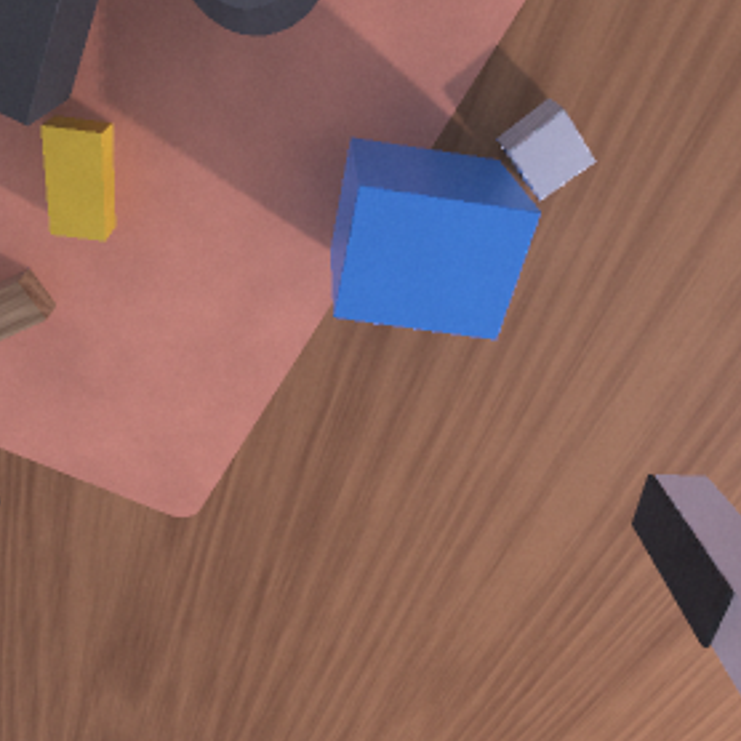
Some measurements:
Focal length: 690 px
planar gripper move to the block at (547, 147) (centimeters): right 9.8; up 1.1
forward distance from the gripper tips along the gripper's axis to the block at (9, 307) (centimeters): 23.7
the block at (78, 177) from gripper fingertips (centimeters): 25.6
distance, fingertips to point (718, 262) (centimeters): 33.4
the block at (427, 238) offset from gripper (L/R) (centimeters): right 4.2
